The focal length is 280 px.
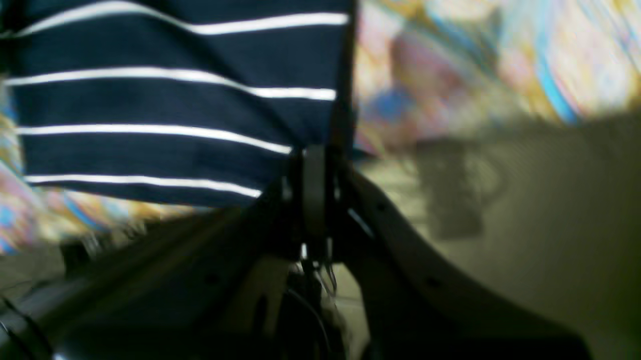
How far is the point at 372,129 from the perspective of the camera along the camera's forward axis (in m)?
0.13

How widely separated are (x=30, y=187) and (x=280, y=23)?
178mm

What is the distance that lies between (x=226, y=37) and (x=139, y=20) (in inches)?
1.75

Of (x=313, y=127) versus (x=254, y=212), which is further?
(x=313, y=127)

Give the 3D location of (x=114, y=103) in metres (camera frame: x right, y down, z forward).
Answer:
(-0.109, -0.041, 0.144)

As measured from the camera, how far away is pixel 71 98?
0.480 feet

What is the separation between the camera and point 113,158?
15.1 centimetres

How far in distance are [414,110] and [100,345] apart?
0.13 meters

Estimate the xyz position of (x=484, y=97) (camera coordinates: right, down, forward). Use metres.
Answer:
(0.072, -0.037, 0.120)

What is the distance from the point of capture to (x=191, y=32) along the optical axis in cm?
13.1

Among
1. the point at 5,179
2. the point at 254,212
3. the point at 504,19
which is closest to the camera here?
the point at 254,212

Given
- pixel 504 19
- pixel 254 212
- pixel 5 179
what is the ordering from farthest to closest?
pixel 5 179
pixel 504 19
pixel 254 212

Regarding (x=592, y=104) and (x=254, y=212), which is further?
(x=592, y=104)

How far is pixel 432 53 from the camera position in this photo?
12.0 cm

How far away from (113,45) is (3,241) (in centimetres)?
15.8

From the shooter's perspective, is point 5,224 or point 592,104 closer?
point 592,104

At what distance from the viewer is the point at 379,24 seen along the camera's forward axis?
12.1 centimetres

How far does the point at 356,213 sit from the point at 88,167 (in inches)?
6.31

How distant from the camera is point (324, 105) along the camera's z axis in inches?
5.12

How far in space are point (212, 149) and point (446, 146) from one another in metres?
0.12

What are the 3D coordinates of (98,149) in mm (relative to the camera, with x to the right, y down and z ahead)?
(-123, -17, 151)

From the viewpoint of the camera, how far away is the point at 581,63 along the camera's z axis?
0.11m

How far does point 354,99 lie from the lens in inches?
5.03
